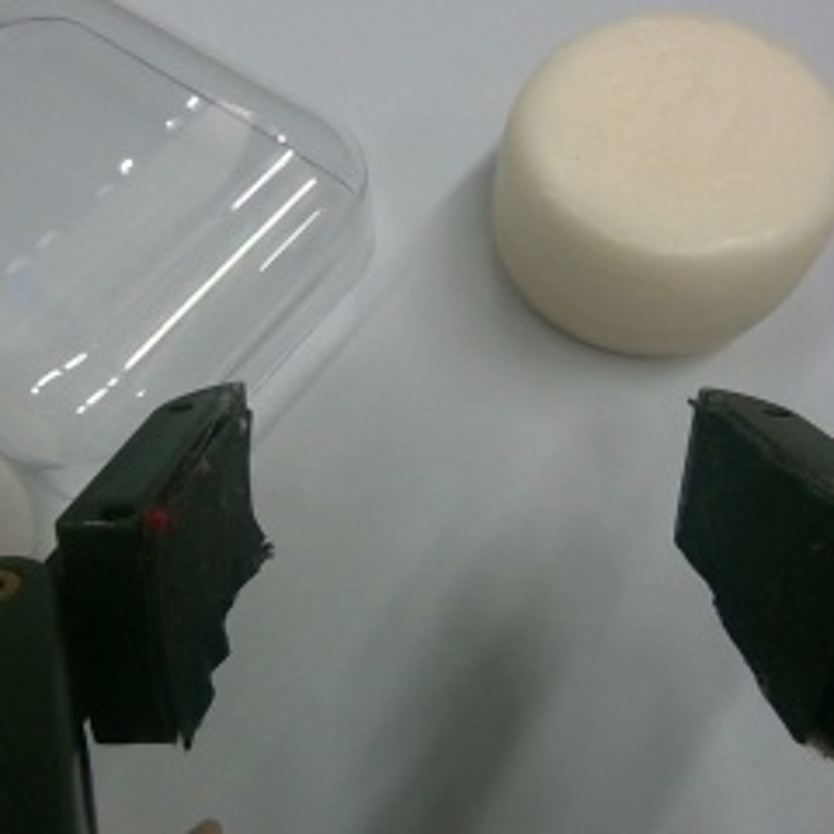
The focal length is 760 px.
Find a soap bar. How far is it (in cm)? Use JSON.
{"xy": [672, 172], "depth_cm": 13.1}
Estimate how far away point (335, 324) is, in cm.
16.4
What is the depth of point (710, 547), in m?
0.093
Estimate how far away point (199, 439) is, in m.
0.084
